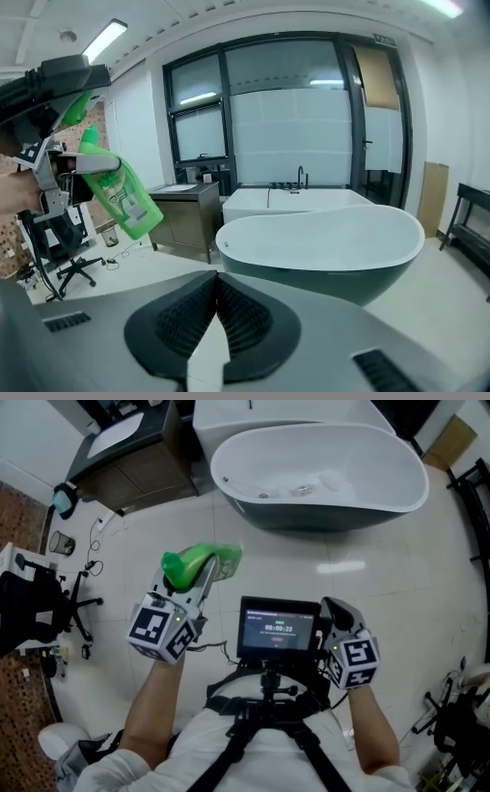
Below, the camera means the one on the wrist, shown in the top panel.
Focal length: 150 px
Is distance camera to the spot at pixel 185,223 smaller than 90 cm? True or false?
False.

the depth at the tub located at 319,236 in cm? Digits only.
106

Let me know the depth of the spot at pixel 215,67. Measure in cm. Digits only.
161

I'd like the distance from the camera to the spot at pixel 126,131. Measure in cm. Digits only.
176

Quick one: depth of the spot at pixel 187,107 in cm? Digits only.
174

